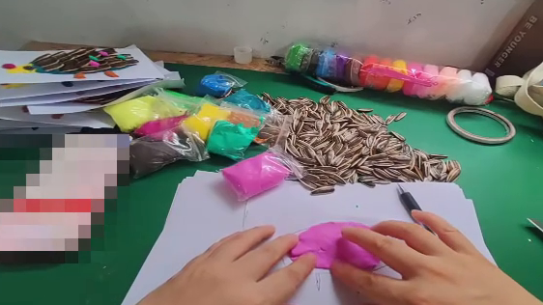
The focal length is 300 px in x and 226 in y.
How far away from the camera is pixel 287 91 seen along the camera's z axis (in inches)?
17.54

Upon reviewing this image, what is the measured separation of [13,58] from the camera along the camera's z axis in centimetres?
35.3

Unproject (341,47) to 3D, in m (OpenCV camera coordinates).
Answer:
(0.121, -0.240, 0.483)

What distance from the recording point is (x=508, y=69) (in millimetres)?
441

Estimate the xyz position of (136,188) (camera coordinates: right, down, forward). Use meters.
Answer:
(-0.132, 0.047, 0.324)

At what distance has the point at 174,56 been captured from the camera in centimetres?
50.5

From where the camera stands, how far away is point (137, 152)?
321 mm

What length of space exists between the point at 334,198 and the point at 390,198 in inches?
2.33

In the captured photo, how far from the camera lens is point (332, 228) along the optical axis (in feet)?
0.930

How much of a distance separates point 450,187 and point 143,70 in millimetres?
404

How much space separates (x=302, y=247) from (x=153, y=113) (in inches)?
10.37

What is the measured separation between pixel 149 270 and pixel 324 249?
0.143 metres

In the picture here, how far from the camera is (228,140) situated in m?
0.336

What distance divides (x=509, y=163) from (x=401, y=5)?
339 mm

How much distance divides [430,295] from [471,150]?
0.269 metres

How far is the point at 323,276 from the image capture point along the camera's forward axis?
25.7 centimetres

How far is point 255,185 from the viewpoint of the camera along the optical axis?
30.2cm

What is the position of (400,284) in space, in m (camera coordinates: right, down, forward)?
(0.085, 0.114, 0.198)
